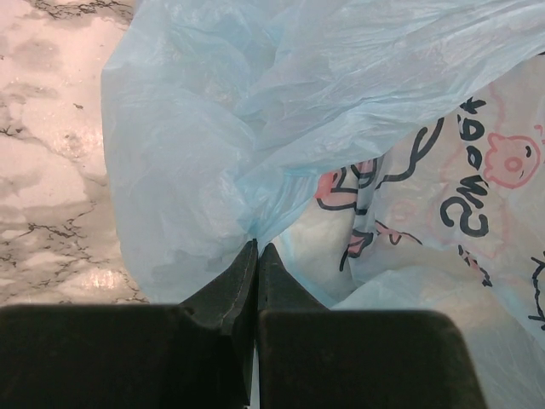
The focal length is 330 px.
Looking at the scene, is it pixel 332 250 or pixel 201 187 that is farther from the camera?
pixel 332 250

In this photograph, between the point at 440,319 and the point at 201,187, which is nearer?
the point at 440,319

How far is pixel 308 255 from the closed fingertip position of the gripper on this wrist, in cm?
12.2

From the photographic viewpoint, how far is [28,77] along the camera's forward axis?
0.22m

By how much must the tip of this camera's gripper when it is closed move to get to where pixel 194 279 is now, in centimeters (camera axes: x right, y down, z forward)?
(-3.6, 1.9, 2.8)

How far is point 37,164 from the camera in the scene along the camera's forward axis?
227 mm

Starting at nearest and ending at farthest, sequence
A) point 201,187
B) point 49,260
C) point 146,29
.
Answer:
point 201,187 < point 146,29 < point 49,260

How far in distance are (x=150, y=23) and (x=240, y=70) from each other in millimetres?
64

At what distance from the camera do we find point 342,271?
0.27m

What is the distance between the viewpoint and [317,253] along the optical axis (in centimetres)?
26.6

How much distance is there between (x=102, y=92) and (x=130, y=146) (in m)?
0.04

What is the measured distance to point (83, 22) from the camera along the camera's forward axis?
225 mm

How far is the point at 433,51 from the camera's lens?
16.0cm

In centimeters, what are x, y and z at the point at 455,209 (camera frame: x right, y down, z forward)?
(12.7, 0.0, 23.3)

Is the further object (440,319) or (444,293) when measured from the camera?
(444,293)

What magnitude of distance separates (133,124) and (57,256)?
4.51 inches

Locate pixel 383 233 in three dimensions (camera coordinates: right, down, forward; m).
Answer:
(0.082, 0.019, 0.251)

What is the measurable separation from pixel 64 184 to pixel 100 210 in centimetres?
2.9

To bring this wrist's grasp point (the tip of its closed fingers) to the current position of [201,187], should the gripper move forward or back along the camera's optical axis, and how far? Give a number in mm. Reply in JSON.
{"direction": "forward", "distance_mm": 29}

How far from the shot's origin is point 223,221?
0.539 ft

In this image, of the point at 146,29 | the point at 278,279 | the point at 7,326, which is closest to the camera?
the point at 7,326

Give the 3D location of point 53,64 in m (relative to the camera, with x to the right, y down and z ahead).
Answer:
(-0.150, -0.098, 0.223)

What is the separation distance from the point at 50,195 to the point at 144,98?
3.92 inches

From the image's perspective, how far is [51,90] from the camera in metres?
0.23

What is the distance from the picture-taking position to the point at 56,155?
230mm

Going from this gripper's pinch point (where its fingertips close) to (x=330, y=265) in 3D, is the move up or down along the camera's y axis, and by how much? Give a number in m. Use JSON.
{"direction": "down", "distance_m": 0.027}

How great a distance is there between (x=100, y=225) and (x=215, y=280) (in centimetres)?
18.2
